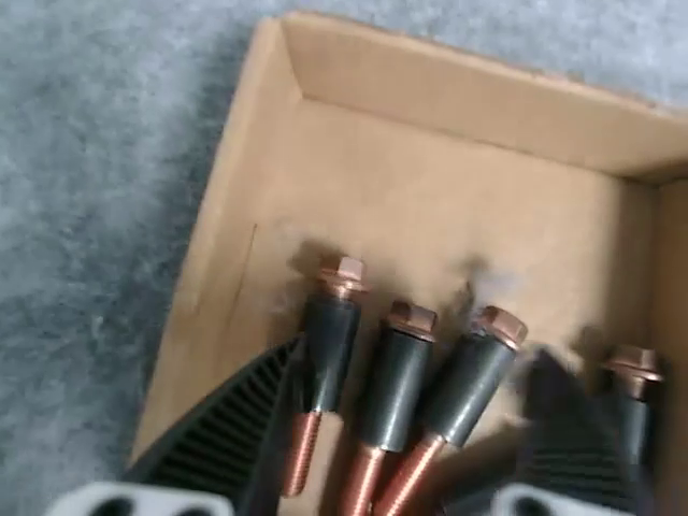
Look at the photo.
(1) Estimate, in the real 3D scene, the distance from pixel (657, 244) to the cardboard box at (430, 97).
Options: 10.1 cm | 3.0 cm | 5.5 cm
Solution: 10.1 cm
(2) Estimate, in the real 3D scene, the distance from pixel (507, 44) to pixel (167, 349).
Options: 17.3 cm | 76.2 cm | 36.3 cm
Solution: 17.3 cm
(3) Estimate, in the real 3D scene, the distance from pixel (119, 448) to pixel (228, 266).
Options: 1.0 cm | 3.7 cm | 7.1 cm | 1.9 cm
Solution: 7.1 cm
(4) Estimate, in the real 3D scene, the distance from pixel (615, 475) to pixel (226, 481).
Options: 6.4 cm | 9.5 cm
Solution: 6.4 cm
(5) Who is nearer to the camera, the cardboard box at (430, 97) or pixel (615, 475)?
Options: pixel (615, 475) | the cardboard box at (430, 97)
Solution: pixel (615, 475)
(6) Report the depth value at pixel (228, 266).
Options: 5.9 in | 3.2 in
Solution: 5.9 in
